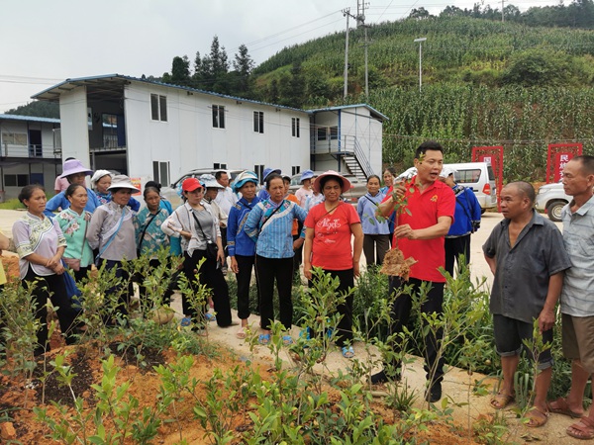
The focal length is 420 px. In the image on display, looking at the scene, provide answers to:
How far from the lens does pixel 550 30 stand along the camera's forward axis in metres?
76.4

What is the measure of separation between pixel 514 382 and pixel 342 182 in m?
2.04

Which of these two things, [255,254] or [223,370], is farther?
[255,254]

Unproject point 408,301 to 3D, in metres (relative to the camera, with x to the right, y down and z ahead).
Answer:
(0.82, 0.58, 3.09)

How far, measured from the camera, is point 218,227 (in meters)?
4.55

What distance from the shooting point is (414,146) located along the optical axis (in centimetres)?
2956

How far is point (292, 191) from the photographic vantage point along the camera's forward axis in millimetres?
15312

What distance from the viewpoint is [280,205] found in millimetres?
4219

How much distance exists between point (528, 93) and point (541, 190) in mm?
23947

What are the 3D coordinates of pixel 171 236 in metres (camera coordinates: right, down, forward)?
(-1.37, 0.16, 4.61)

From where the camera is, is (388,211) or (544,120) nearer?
(388,211)

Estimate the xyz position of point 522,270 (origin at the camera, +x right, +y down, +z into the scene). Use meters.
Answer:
(1.45, 0.31, 2.71)

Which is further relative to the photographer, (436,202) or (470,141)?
(470,141)

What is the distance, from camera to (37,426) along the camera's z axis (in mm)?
2523

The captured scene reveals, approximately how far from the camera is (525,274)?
270 cm

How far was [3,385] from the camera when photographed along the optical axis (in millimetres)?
2920

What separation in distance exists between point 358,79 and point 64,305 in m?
49.6

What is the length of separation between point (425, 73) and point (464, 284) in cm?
5347

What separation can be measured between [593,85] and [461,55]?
16.8 metres

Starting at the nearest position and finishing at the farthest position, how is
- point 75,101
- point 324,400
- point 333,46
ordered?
1. point 324,400
2. point 75,101
3. point 333,46

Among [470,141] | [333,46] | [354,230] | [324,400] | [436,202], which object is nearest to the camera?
[324,400]

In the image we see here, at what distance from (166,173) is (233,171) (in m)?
4.71

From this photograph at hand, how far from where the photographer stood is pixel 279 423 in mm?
1832
